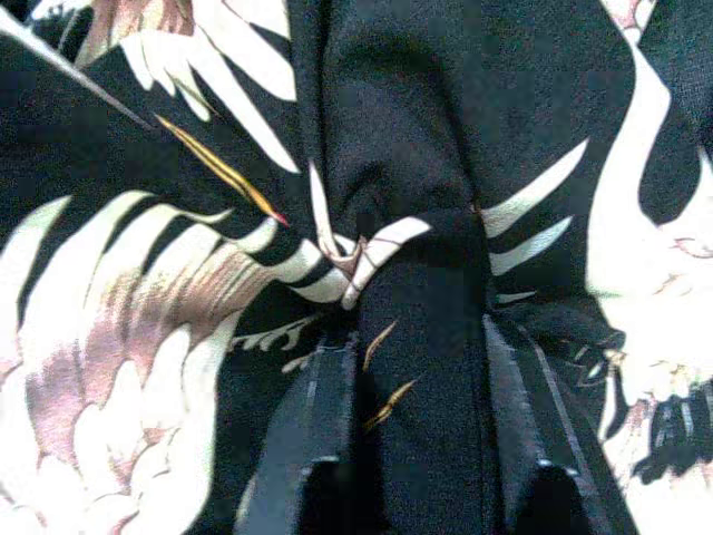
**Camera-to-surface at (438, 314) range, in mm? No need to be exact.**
approx. 90 mm

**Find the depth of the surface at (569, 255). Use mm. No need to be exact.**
approx. 95 mm

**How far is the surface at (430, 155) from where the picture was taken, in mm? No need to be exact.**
approx. 86 mm

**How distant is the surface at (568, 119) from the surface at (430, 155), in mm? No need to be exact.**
approx. 26 mm

